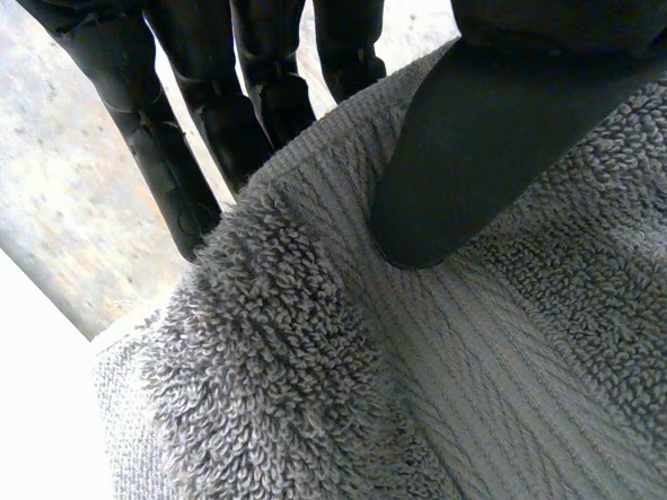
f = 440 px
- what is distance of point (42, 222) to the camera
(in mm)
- 703 mm.
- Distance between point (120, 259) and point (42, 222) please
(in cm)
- 13.7 cm.
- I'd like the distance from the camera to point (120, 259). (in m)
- 0.708 m.
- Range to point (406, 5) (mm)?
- 751 mm.
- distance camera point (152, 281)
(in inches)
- 28.0 in.
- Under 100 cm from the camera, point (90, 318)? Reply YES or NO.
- YES.
